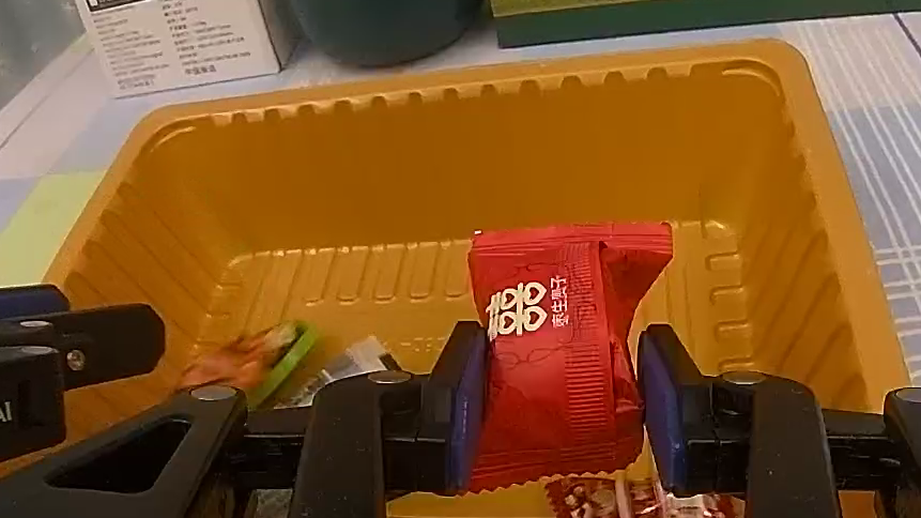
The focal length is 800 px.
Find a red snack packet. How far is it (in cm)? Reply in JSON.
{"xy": [555, 344], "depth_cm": 13.4}
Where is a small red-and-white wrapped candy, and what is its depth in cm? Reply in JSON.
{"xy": [641, 515], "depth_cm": 20.6}
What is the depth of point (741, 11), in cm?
43.8
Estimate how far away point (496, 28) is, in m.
0.451
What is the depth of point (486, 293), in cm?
14.7
